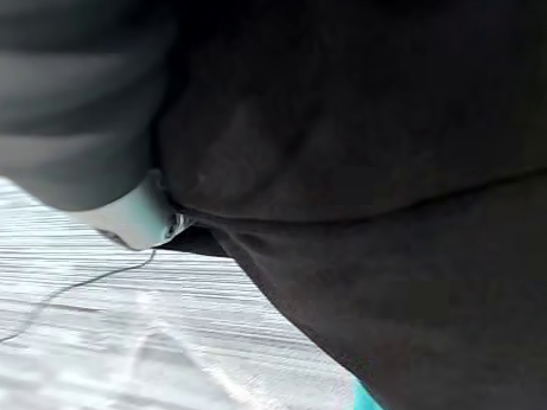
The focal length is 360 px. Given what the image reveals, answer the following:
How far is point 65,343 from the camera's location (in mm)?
785

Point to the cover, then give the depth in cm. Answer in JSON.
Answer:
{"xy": [33, 44], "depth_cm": 7.0}

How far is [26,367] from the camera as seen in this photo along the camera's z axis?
852 millimetres

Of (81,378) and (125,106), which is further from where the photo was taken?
(81,378)

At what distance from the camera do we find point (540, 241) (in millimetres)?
97

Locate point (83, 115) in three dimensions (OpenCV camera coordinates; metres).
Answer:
(-0.039, -0.018, 0.070)

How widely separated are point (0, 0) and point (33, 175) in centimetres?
3.7

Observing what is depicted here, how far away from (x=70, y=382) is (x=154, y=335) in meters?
0.317

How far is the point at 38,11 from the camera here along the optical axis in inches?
2.62

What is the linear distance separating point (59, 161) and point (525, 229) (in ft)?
0.380

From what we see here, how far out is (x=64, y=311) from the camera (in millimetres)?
773

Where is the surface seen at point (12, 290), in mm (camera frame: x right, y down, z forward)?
(-638, 211, 836)

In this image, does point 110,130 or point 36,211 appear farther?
point 36,211

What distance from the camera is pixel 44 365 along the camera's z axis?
0.825 metres

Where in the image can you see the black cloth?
(412, 198)

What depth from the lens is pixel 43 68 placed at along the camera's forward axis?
0.072 metres

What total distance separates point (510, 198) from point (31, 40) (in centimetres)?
11.7

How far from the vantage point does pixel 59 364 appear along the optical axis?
2.631 ft
